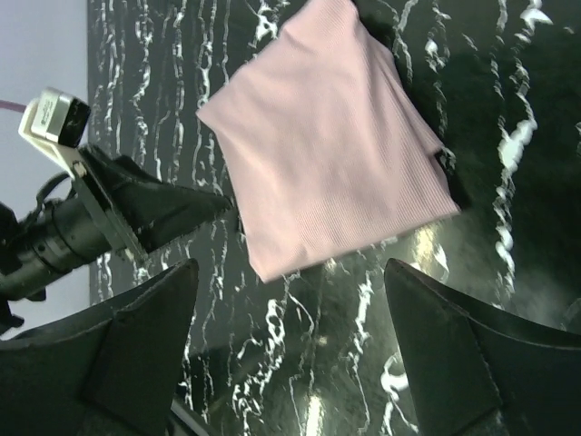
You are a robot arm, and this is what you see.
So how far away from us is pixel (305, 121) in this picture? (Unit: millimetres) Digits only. 263
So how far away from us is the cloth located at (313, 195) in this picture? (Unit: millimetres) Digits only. 267
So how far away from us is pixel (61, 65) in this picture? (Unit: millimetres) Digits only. 661
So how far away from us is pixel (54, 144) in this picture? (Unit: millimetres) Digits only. 271
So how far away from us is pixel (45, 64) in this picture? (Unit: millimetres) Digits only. 645
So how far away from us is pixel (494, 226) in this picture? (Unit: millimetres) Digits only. 213
